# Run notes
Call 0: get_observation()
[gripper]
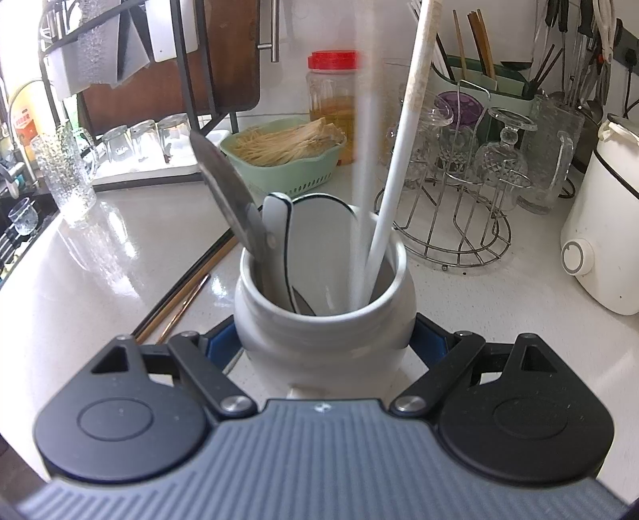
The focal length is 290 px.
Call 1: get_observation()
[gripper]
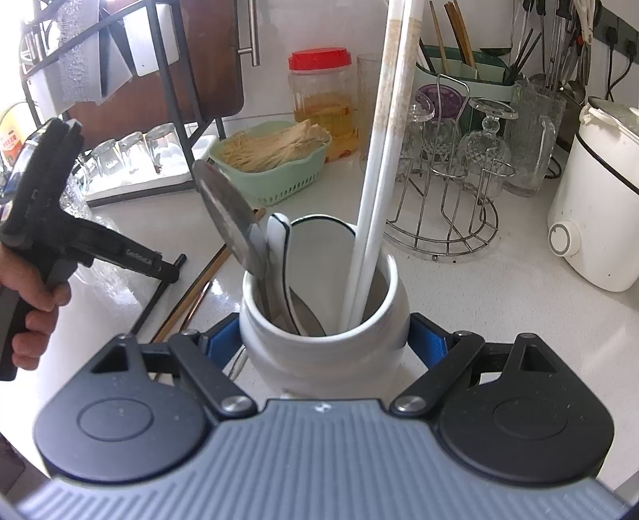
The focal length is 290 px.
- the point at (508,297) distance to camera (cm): 25.3
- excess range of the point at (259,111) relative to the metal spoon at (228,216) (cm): 40.7
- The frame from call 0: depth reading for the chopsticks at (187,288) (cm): 26.4
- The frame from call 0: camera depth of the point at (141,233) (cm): 33.5
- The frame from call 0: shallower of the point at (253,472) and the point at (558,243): point at (253,472)
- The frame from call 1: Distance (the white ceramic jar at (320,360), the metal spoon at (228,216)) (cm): 5.9
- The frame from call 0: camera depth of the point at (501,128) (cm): 29.4
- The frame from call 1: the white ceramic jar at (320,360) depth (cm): 9.9
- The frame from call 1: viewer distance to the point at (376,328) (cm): 10.3
